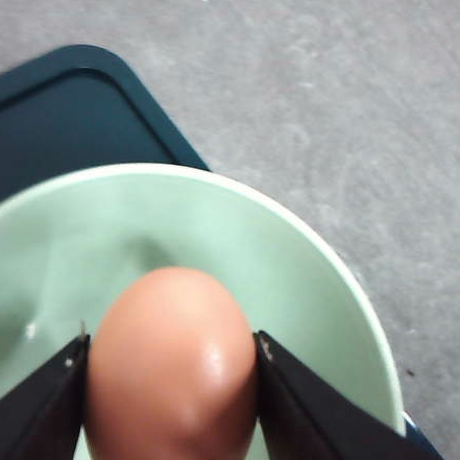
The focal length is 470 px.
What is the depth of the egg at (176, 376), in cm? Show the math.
True size ≈ 3.9 cm
Opposite edges: (87, 376), (255, 376)
Size in pixels = 255 - 87 = 168 px
Distance = focal length × true size / size in pixels = 470 × 3.9 / 168 = 10.9 cm
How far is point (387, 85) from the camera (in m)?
0.256
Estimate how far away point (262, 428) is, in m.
0.114
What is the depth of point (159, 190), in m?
0.151
